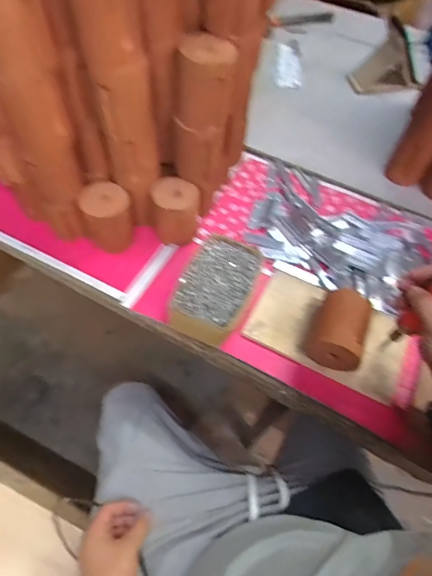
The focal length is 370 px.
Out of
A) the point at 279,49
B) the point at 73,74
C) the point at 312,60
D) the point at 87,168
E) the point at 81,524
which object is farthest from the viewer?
the point at 312,60

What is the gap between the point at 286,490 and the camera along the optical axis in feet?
1.86

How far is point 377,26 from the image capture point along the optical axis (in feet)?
2.85

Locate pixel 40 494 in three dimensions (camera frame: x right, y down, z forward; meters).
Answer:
(-0.334, 0.391, 0.700)

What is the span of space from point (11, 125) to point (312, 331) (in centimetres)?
50.1

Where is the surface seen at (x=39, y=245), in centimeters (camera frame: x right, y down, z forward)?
(-31.4, -7.5, 65.7)

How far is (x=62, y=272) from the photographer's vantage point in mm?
638

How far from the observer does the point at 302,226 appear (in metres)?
0.68

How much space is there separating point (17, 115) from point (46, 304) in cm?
80.6

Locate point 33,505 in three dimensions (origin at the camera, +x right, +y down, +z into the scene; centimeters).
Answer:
(-33.8, 40.2, 68.3)

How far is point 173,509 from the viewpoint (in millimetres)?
540

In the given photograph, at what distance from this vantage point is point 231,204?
73.8 cm

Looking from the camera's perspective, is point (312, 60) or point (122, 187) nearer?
point (122, 187)

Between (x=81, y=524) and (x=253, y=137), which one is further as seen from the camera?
(x=253, y=137)

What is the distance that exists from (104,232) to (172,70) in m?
0.26

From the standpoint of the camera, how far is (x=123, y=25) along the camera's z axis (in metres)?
0.43

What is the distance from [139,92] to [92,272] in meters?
0.30

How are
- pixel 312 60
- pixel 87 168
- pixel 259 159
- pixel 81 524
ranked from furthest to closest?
pixel 312 60
pixel 259 159
pixel 81 524
pixel 87 168

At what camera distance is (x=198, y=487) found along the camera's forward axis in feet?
1.86

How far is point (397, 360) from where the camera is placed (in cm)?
58.3

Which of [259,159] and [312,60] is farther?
[312,60]

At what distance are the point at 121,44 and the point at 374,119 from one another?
2.388 feet

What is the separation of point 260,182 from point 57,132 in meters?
0.41
